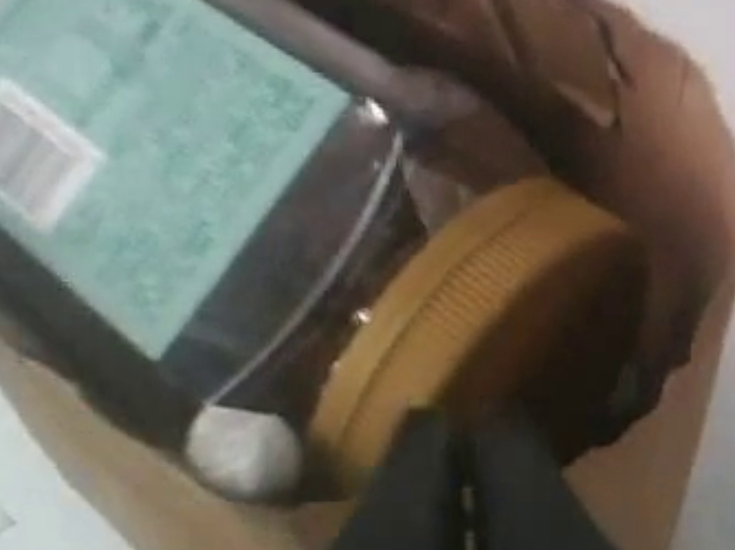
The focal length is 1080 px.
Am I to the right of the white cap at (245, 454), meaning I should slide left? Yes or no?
yes
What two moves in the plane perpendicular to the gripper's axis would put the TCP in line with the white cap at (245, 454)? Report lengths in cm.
left by 3.4 centimeters, then down by 3.7 centimeters
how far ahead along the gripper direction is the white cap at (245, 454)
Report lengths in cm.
6.6 centimeters
